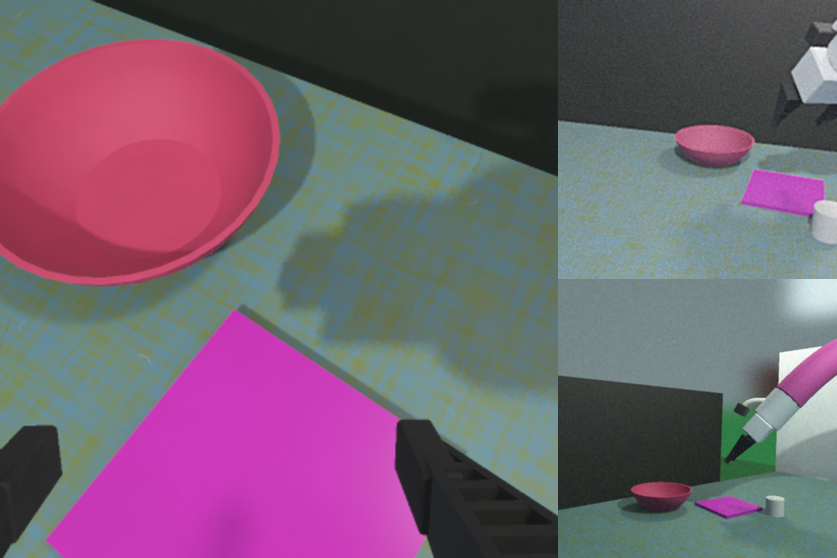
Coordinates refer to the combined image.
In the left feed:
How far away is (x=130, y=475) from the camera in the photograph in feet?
0.64

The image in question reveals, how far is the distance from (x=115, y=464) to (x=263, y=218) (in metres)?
0.13

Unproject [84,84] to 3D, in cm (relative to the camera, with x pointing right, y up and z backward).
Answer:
(-9.7, 9.7, -26.1)

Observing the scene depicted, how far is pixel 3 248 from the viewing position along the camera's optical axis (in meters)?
0.21

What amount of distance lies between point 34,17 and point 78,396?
0.25 m

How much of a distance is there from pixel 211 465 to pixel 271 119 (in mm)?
145

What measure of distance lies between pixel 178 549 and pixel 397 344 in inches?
4.54

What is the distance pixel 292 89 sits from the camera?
0.29m

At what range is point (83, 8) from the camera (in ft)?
1.10

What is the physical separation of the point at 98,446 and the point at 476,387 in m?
0.15

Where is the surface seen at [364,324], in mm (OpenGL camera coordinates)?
(37, -20, -224)

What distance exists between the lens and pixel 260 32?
2.355 feet

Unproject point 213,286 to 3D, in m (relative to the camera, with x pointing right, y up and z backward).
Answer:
(-0.029, -0.004, -0.238)

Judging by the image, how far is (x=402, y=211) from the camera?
24.9cm

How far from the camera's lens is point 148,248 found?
9.61 inches

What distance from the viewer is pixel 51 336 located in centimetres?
23.2

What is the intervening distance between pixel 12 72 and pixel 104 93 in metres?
0.09

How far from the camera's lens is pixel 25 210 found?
23.9cm
